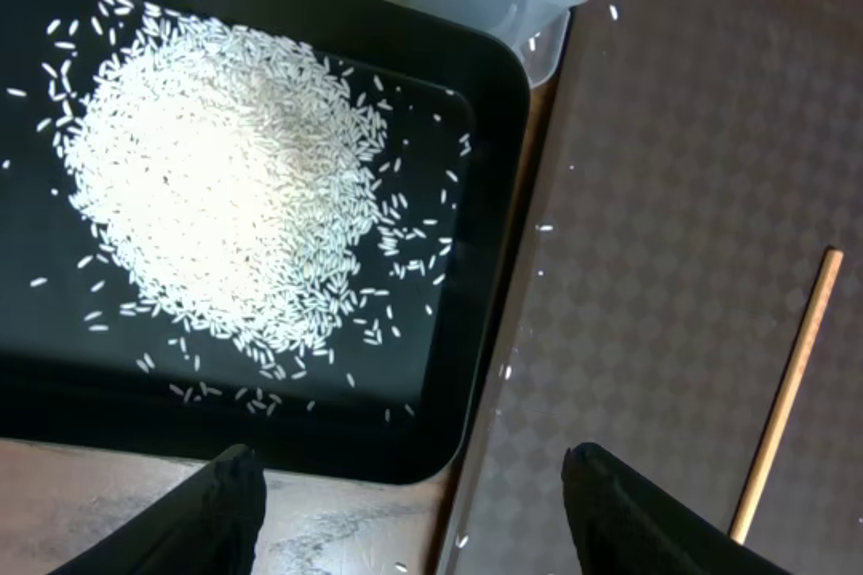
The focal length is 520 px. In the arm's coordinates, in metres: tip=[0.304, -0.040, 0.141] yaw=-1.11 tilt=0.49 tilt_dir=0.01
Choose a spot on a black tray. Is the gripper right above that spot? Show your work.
Black tray: pixel (10, 374)
Where the gripper would land: (334, 354)
Gap right in the picture ≈ -0.134 m
Gap up in the picture ≈ -0.005 m
Picture right, in the arm's axes = (cos(yaw), sin(yaw)) = (cos(-1.11), sin(-1.11)) = (0.445, -0.896)
Picture up, in the arm's axes = (-sin(yaw), cos(yaw)) = (0.896, 0.445)
Move = gap right * picture right + gap up * picture up = -0.134 * (0.445, -0.896) + (-0.005) * (0.896, 0.445) = (-0.064, 0.118) m
Goal = tip + move = (0.304, -0.040) + (-0.064, 0.118) = (0.240, 0.078) m
Distance to move = sqrt((-0.064)^2 + 0.118^2) = 0.134 m
Lined up (within 0.02 m)? 0.134 >= 0.02, so no
